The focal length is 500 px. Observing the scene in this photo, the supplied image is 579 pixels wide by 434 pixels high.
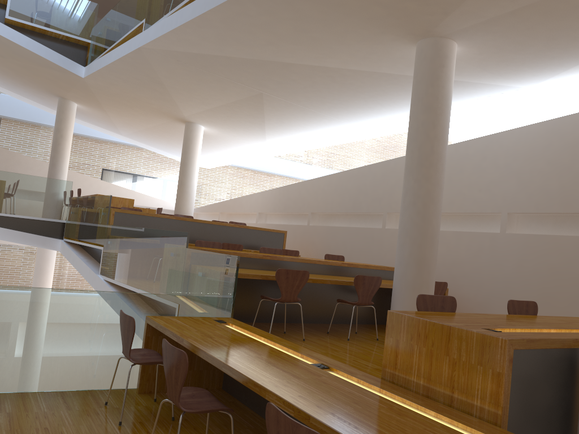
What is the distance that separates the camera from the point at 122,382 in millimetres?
4003

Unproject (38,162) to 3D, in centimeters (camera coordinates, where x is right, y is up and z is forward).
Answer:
(-673, 146, 1342)

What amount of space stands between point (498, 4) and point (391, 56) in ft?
5.52

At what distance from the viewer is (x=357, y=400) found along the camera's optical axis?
2.32 meters

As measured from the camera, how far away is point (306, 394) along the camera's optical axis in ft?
7.64

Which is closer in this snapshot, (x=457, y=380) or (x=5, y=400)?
(x=457, y=380)

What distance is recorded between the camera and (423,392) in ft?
8.39

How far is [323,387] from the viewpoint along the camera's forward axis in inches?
97.9

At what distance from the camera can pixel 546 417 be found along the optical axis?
2.38 m

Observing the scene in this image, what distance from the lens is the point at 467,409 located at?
2327mm

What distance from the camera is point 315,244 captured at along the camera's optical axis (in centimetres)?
983

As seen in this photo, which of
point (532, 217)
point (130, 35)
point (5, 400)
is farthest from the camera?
point (130, 35)

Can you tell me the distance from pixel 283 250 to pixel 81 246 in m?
3.94

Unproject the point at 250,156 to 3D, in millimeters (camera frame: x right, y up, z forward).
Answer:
(-1017, 1573, 12975)

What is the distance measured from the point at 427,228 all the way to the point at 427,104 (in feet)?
4.24

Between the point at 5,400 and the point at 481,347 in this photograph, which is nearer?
the point at 481,347

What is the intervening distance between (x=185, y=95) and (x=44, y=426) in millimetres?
7163

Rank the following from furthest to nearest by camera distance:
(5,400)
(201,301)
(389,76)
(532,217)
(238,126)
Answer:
(238,126), (389,76), (532,217), (201,301), (5,400)

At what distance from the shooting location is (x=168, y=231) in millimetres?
5769

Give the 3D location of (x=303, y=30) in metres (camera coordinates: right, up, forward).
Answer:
(0.16, 2.10, 5.64)

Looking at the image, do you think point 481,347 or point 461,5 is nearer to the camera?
point 481,347

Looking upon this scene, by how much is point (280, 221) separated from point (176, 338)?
26.7 ft

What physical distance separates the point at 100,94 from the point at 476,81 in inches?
308
